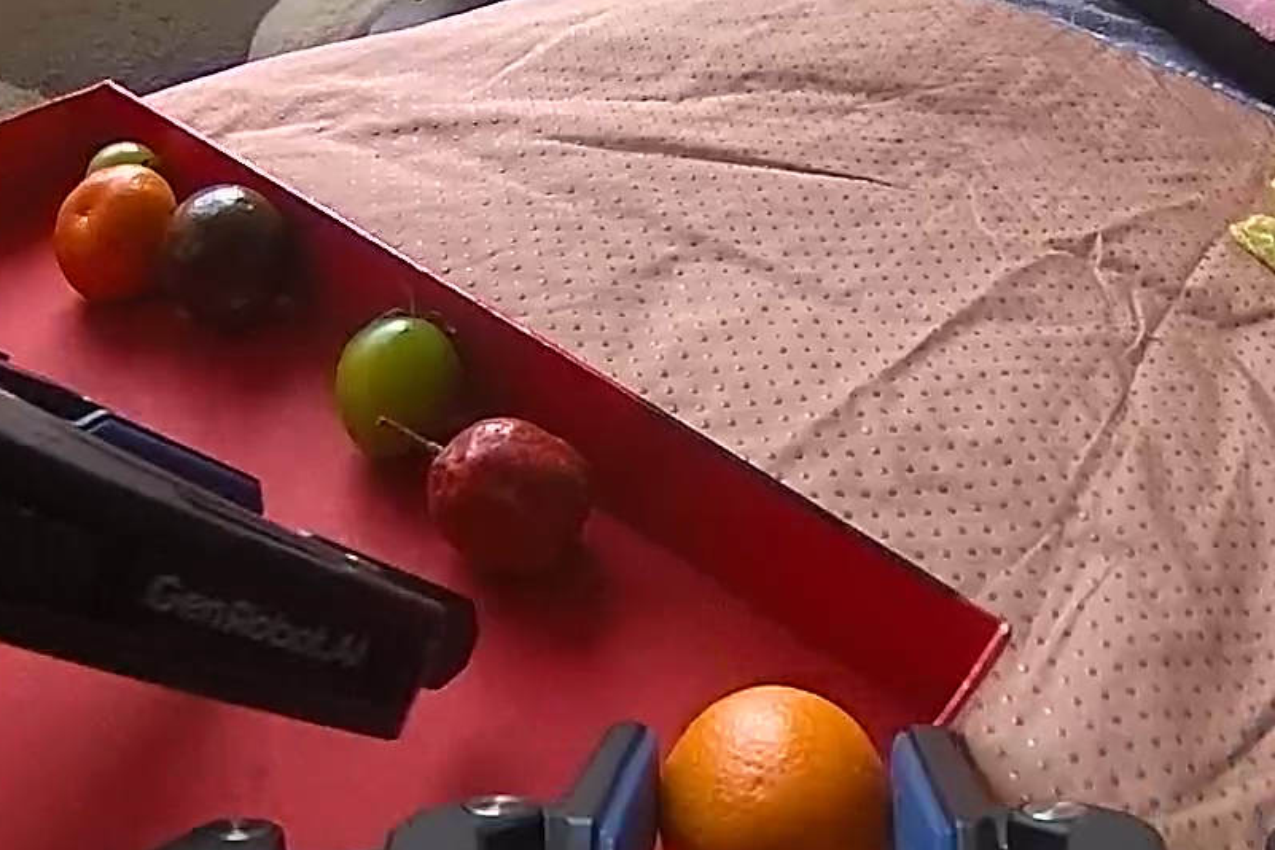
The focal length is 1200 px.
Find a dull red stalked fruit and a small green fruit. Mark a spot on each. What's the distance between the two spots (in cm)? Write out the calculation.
Dull red stalked fruit: pixel (508, 494), depth: about 24.5 cm
Small green fruit: pixel (401, 365), depth: about 26.8 cm
Offset across the image: about 4.3 cm
Depth offset = 26.8 - 24.5 = 2.3 cm
Distance = sqrt(offset across the image^2 + depth offset^2) = sqrt(4.3^2 + 2.3^2) = 4.9 cm
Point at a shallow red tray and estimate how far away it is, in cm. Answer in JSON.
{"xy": [31, 774], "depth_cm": 19.8}
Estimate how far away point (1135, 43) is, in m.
0.556
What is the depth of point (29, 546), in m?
0.104
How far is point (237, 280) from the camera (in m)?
0.292
